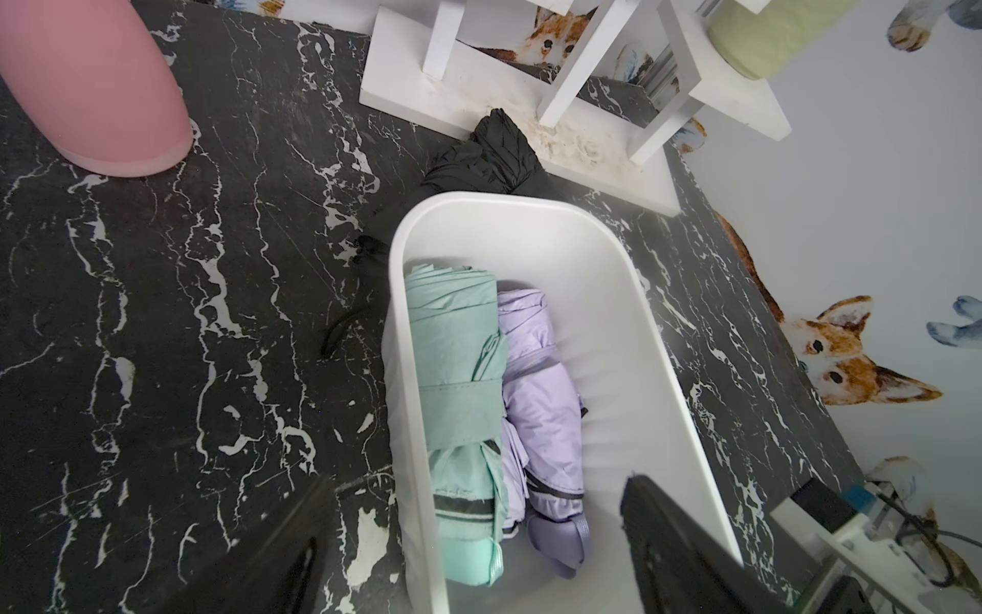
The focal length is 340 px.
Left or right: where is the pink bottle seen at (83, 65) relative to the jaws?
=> left
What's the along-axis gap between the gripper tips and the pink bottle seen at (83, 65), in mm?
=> 164
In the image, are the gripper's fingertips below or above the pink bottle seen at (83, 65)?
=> Below
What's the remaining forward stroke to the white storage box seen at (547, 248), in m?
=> 0.175
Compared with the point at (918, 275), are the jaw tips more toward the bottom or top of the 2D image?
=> Bottom
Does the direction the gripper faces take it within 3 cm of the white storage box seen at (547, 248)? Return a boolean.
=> False
